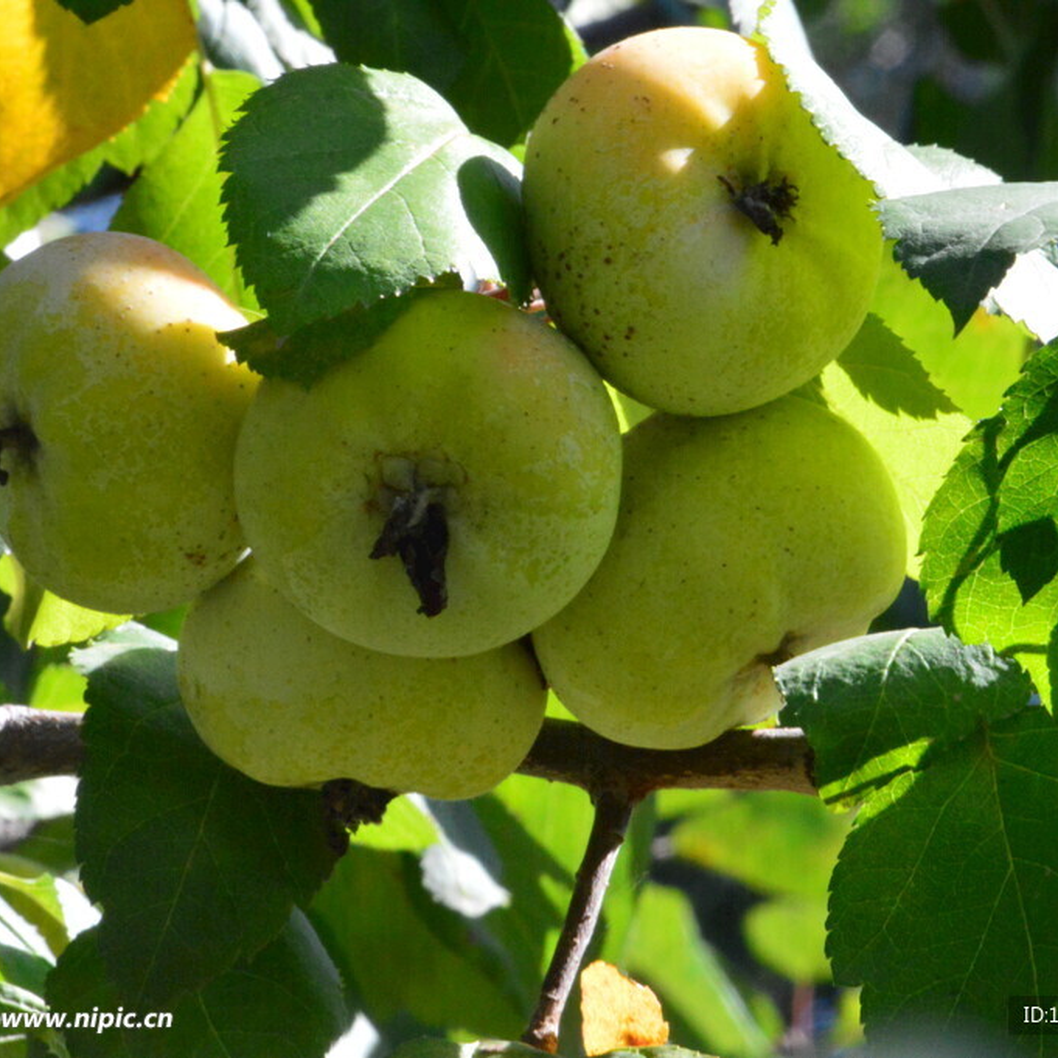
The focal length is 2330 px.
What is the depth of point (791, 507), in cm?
39.1
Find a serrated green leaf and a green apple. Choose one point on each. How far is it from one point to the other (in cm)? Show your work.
Serrated green leaf: pixel (1038, 221), depth ≈ 33.6 cm
Green apple: pixel (696, 224), depth ≈ 36.5 cm
Difference in the image plane ≈ 4.9 cm
Depth difference = 36.5 - 33.6 = 2.9 cm
Distance = sqrt(difference in the image plane^2 + depth difference^2) = sqrt(4.9^2 + 2.9^2) = 5.7 cm
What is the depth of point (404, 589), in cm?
35.9
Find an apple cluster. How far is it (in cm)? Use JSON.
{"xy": [477, 455], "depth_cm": 35.3}
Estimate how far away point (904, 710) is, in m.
0.384
